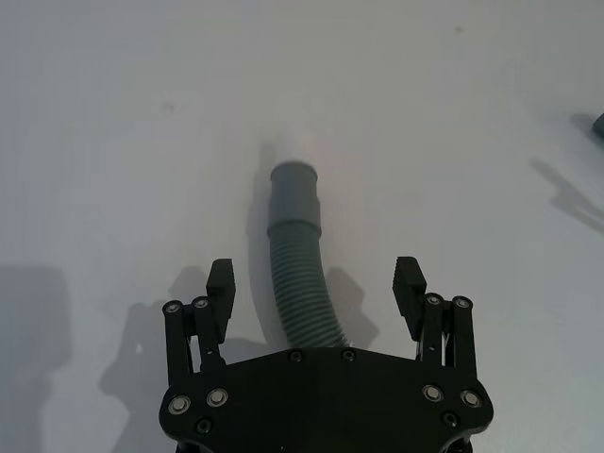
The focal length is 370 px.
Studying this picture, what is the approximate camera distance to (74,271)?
187mm

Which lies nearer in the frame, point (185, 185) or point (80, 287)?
point (80, 287)

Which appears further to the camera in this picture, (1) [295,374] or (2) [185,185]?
(2) [185,185]

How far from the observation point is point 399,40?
291 millimetres

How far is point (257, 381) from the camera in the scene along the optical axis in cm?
10.5

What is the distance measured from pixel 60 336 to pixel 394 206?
0.186 meters

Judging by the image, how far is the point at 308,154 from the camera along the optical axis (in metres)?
0.234

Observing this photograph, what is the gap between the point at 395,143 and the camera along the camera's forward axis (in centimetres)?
24.3

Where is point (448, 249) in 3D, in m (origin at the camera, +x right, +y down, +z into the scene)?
(0.084, 0.013, 0.211)

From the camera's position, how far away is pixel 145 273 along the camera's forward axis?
0.625ft

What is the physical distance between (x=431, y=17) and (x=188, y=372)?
328 mm

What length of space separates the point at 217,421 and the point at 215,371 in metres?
0.016

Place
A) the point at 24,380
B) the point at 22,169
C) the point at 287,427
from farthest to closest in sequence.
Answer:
1. the point at 22,169
2. the point at 24,380
3. the point at 287,427

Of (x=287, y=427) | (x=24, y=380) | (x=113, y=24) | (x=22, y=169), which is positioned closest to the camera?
(x=287, y=427)

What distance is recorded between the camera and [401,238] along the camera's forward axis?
0.212 m

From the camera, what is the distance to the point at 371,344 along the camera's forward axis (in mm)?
182

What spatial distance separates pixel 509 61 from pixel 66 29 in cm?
33.2

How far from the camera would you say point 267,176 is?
22.5 cm

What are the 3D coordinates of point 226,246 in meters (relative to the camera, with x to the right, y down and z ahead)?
(-0.040, 0.010, 0.202)

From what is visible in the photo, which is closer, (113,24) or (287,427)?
(287,427)

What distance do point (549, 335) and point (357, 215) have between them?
116 millimetres

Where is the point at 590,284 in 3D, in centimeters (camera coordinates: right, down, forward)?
(15.7, 3.1, 19.9)

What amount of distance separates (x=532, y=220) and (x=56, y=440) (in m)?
0.265
